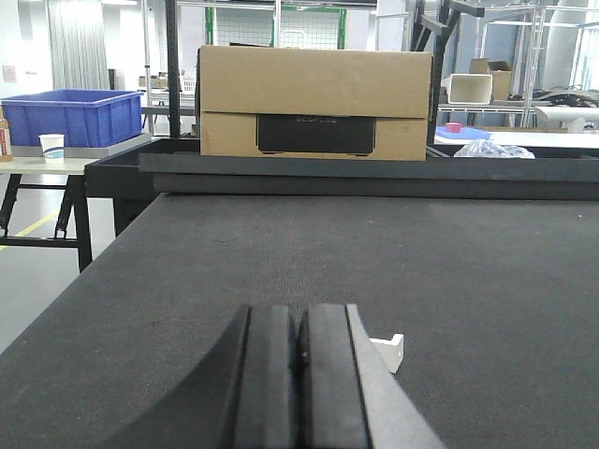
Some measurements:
1. Are the camera and the white paper cup at x=51, y=146 separated by more than 2000 millimeters? Return a boolean.
false
2. How far back from the lens is the brown cardboard box at x=314, y=98 (mm)?
923 millimeters
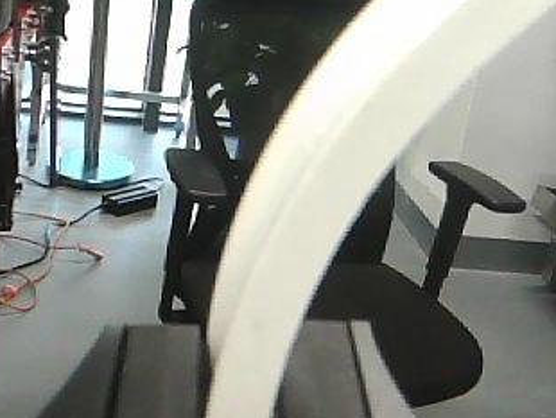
3. Are the camera and the point at x=503, y=151 separated by more than 4500 millimeters? Return a boolean.
false
4. How far back from the lens is the point at x=504, y=144 (mm)?
2744 millimeters
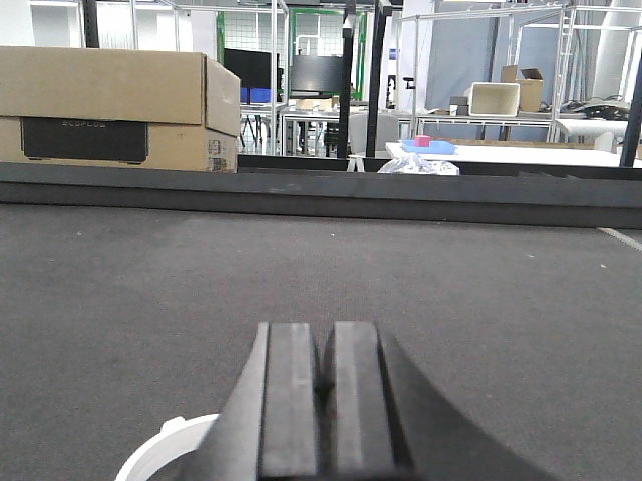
5. Are the camera and the point at x=514, y=264 separated by more than 400 millimeters? Return a boolean.
true
6. How far back from the lens is the point at x=410, y=248 (mm)?
781 millimeters
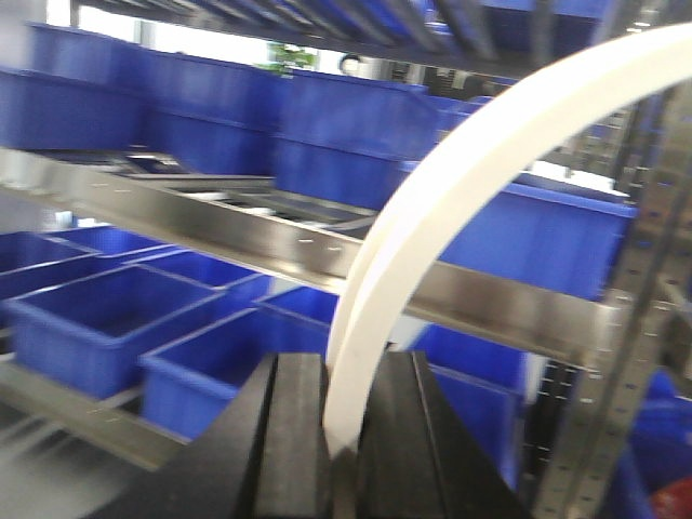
7. Are the camera and the point at x=52, y=256 separated by more than 800 millimeters? Return a boolean.
true
8. How far back from the lens is the point at x=190, y=63 (mm)?
1632 millimeters
